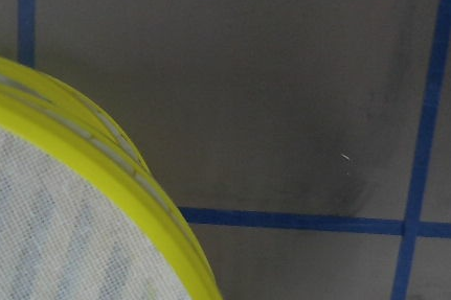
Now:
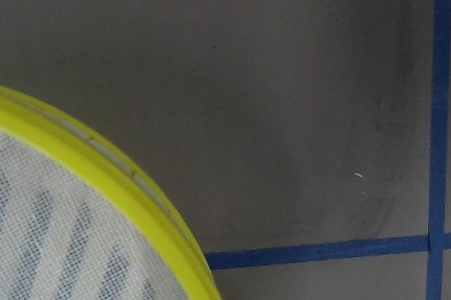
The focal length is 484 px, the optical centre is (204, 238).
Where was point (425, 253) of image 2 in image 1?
[398, 237]
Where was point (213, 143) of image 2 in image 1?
[218, 110]
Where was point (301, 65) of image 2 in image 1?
[306, 50]
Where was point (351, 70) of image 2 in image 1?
[350, 60]
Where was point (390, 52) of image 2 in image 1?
[390, 48]
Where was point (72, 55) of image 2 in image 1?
[105, 18]
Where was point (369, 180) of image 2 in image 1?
[355, 163]
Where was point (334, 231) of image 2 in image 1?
[316, 205]
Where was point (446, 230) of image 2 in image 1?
[421, 219]
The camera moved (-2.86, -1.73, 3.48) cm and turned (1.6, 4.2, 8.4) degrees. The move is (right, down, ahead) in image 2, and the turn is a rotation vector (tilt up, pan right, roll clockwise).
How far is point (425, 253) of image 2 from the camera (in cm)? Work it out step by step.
In image 1: (398, 237)
Lens distortion: small
Without the rotation = (398, 237) rotated by (-1.6, -4.2, -8.4) degrees = (357, 225)
Parallax in x = 357 - 425 = -68 px
Pixels from centre = 357 - 204 = 153 px
Depth = (focal length * move right - pixels from centre * move ahead) / parallax = (484 * (-2.86) - 153 * 3.48) / (-68) = (-1384.24 - 532.44) / (-68) = -1916.68 / (-68) = 28.2 cm
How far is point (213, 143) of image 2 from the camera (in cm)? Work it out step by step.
In image 1: (218, 110)
Lens distortion: small
Without the rotation = (218, 110) rotated by (-1.6, -4.2, -8.4) degrees = (165, 126)
Parallax in x = 165 - 213 = -48 px
Pixels from centre = 165 - 204 = -39 px
Depth = (focal length * move right - pixels from centre * move ahead) / parallax = (484 * (-2.86) - (-39) * 3.48) / (-48) = (-1384.24 - (-135.72)) / (-48) = -1248.52 / (-48) = 26.0 cm
